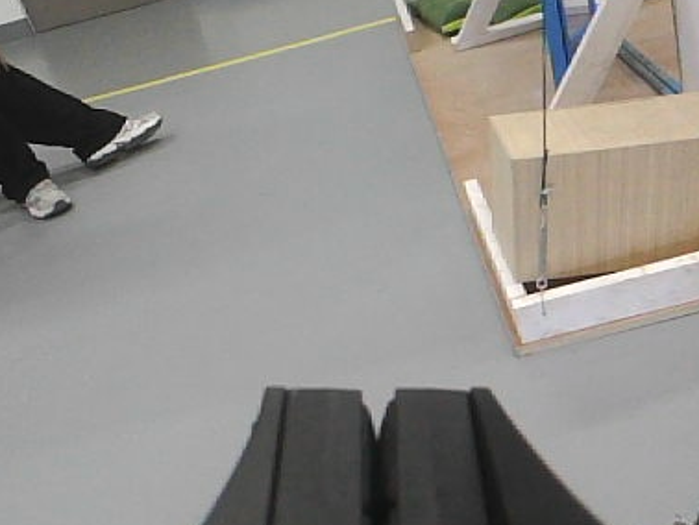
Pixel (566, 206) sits 1.56 metres from the camera.
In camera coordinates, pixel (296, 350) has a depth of 1.82 metres.
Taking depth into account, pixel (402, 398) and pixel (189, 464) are 1.54 metres apart.
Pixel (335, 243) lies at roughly 2.17 metres from the camera.
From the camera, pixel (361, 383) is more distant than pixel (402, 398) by 1.55 metres.
